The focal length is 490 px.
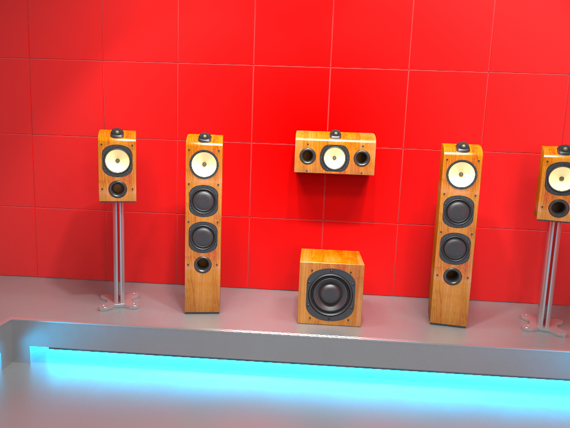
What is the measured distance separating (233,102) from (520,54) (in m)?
1.84

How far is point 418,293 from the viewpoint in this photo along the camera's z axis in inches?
132

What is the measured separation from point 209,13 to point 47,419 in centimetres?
248

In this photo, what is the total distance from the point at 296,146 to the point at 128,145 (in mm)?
989

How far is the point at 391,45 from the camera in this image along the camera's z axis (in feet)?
10.3

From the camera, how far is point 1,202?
3.44 metres

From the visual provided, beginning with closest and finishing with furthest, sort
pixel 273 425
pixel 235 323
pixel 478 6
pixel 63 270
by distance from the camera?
pixel 273 425 → pixel 235 323 → pixel 478 6 → pixel 63 270

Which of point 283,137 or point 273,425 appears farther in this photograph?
point 283,137

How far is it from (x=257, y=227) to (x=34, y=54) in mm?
1875

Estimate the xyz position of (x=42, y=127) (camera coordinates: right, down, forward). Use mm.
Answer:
(-1648, -587, 3348)

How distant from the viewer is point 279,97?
10.6 feet

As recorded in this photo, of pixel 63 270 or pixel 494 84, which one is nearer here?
pixel 494 84

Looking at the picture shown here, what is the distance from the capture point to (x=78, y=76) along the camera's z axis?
3.29 m

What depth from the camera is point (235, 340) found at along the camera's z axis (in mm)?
2651

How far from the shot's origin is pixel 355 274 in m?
2.74

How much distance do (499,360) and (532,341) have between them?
243 mm

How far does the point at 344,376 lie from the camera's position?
2.72 m

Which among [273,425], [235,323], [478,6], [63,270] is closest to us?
[273,425]

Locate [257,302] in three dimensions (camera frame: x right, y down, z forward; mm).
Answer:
(-175, 563, 3133)

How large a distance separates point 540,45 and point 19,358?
142 inches

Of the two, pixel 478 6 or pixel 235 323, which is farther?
pixel 478 6

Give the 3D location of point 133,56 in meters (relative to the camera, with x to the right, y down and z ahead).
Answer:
(-0.99, -1.04, 3.25)

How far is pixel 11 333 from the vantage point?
2721 mm
